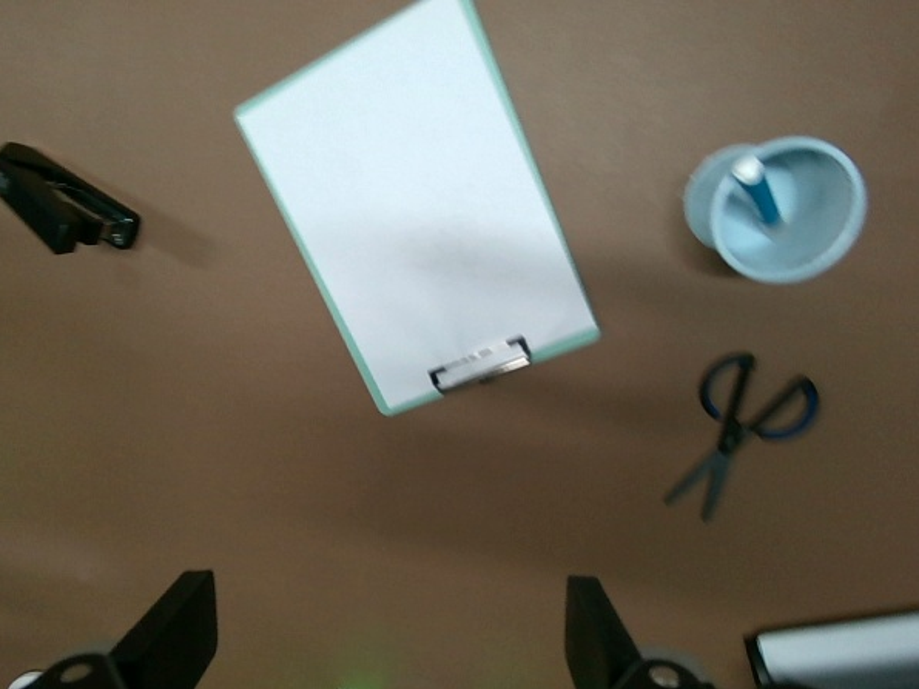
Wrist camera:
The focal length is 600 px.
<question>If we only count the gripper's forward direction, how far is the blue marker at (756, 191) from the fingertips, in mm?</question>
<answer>240 millimeters</answer>
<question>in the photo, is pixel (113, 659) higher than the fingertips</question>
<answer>No</answer>
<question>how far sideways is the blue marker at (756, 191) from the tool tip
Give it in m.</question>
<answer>Right: 0.223 meters</answer>
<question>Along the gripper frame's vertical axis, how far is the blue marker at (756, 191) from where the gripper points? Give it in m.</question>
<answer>Up: 0.151 meters</answer>
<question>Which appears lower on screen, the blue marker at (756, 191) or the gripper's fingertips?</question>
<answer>The gripper's fingertips</answer>
